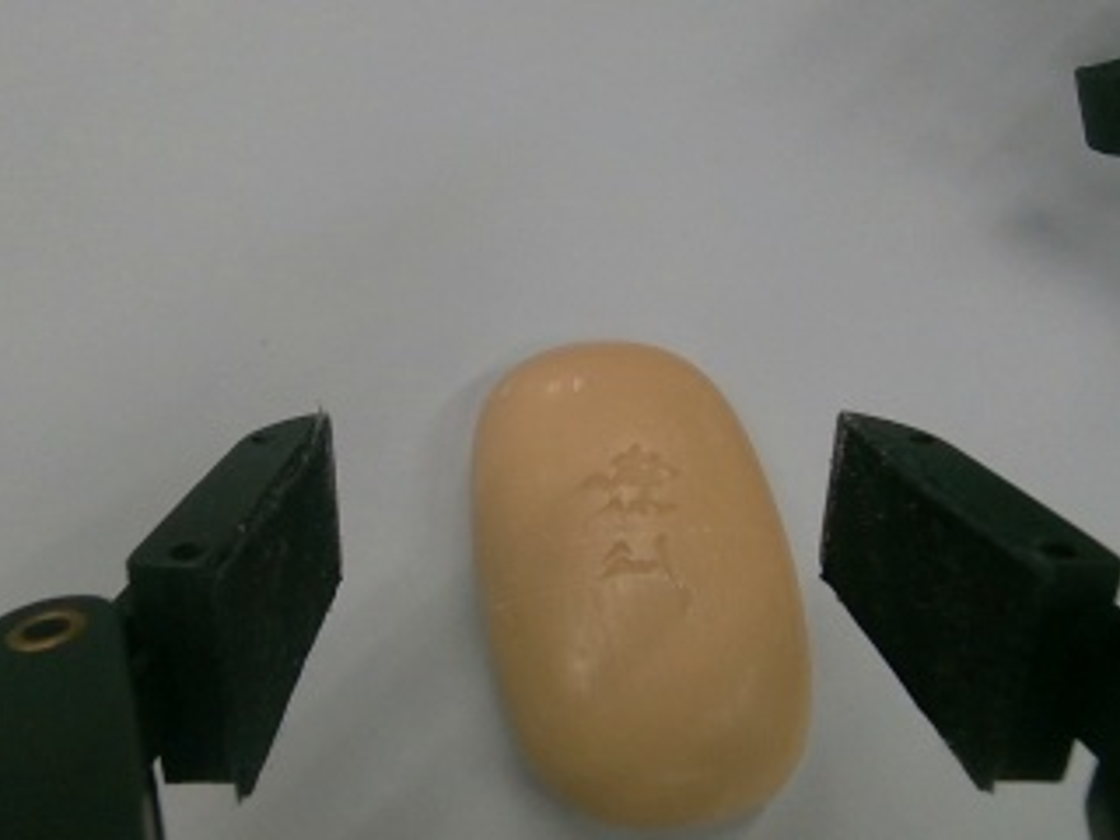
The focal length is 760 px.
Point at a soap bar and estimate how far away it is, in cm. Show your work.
Location: (638, 579)
Opposite edges: (485, 615), (787, 555)
Size in the image = sqrt((787 - 485)^2 + (615 - 555)^2) = 308 px
Actual size: about 5.5 cm
Depth = focal length * actual size / size in the image = 760 * 5.5 / 308 = 13.6 cm
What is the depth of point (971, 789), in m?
0.137
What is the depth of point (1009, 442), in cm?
17.3
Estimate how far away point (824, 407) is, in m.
0.176
